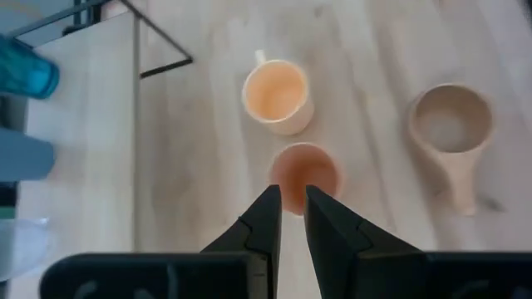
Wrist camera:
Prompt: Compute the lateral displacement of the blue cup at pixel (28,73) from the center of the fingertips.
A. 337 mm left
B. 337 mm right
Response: A.

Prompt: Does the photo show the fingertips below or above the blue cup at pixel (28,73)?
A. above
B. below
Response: B.

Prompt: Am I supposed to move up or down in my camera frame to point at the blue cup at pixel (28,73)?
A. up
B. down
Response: A.

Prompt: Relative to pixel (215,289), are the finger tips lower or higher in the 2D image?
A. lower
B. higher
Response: B.

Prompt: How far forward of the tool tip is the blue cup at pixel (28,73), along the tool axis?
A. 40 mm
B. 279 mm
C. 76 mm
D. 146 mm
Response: B.

